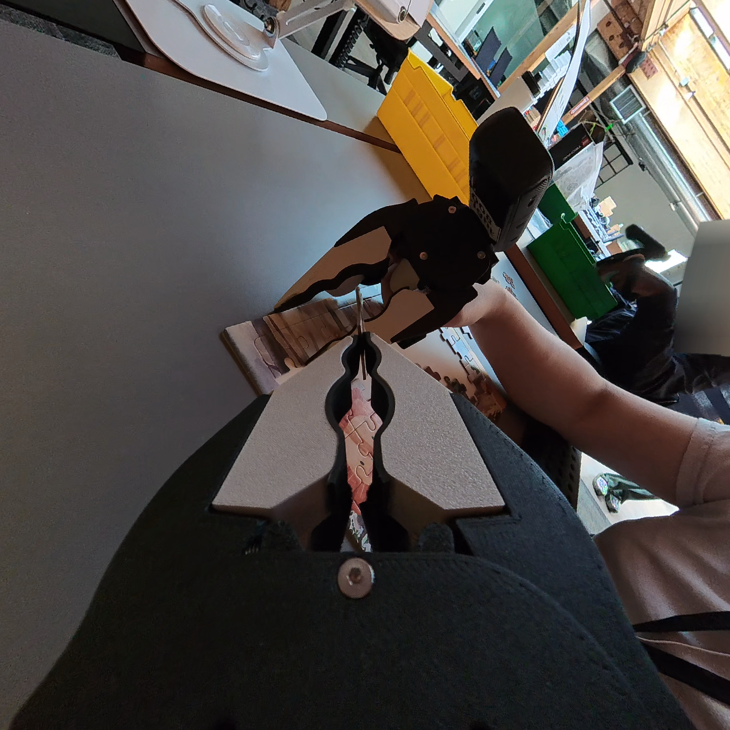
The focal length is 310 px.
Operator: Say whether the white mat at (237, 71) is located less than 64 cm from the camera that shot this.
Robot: yes
